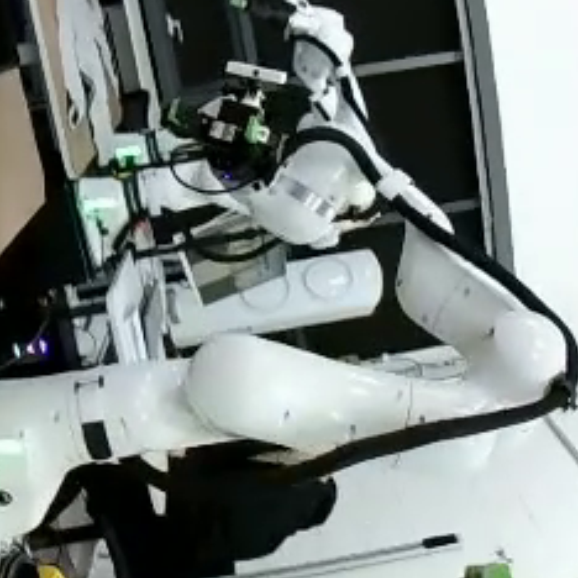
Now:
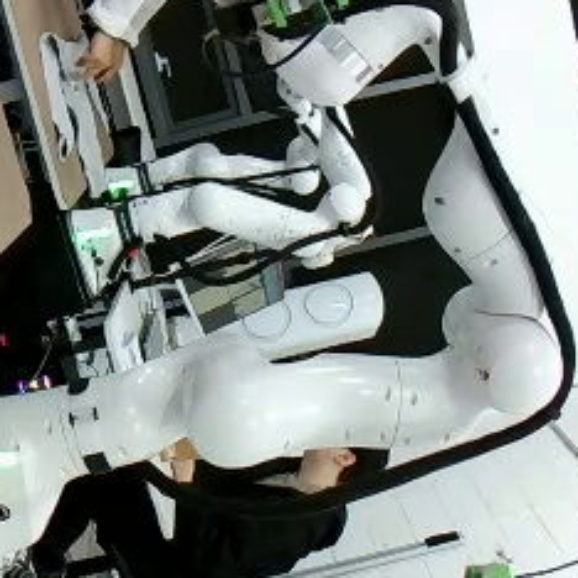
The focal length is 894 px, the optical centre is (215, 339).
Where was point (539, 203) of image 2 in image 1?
[544, 191]
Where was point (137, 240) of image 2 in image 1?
[143, 213]
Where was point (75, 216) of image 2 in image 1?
[82, 184]
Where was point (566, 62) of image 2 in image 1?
out of view
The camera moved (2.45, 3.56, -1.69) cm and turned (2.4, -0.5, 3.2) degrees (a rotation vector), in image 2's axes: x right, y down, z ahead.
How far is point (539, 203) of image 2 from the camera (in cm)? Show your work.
Match in image 1: (544, 191)
Lens distortion: too large to triangulate
Depth by eye ≈ 486.2 cm
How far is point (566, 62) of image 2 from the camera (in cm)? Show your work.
Match in image 1: out of view, so can't triangulate
Depth by eye ≈ 460.4 cm
